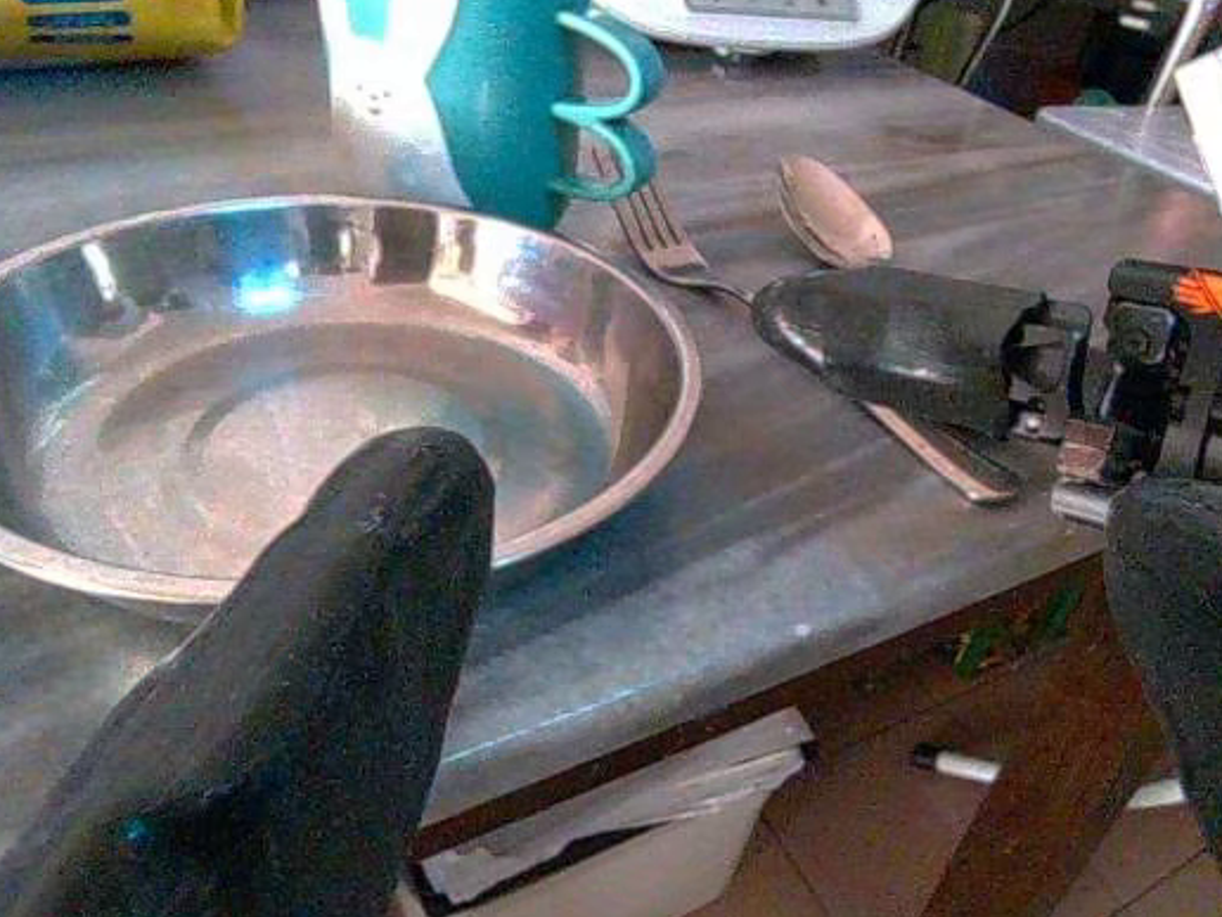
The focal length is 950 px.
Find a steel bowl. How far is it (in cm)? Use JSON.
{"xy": [174, 368], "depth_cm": 22.6}
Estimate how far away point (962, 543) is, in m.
0.235
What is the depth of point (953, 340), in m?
0.193
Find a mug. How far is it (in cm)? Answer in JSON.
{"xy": [453, 17], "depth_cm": 25.1}
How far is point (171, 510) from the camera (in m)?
0.196
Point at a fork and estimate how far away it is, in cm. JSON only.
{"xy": [659, 238], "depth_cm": 34.4}
